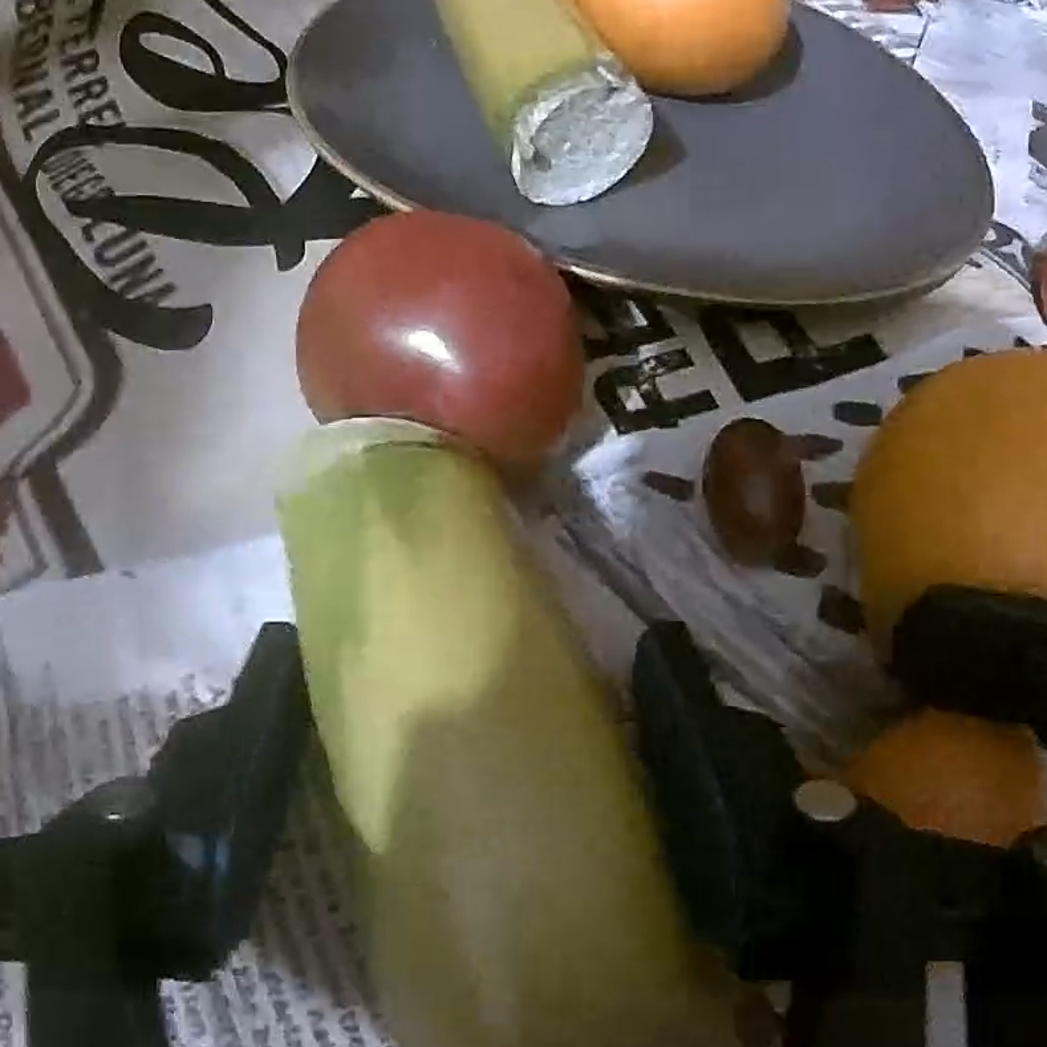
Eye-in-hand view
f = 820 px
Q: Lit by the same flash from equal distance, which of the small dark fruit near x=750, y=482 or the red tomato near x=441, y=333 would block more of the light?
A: The red tomato
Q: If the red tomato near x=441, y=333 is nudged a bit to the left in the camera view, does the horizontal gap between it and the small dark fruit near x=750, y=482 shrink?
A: No
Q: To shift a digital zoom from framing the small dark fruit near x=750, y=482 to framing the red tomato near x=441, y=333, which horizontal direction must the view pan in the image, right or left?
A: Left
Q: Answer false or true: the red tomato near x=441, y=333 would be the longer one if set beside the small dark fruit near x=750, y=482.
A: True
